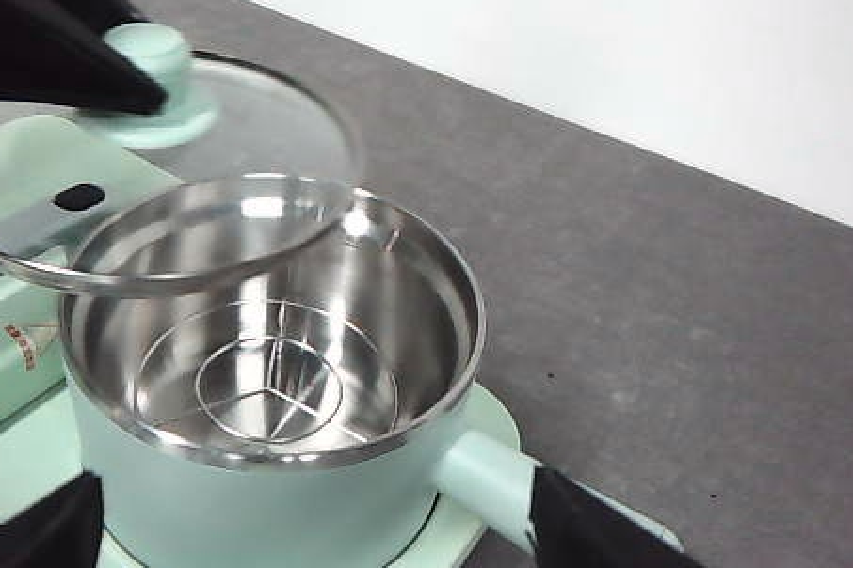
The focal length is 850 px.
What's the lateral misalignment of the lid relative to the jaws in centimeters?
=> left: 16.5 centimeters
how far forward along the gripper's axis is the lid relative to the finger tips
Give it in centimeters.
=> 33.5 centimeters
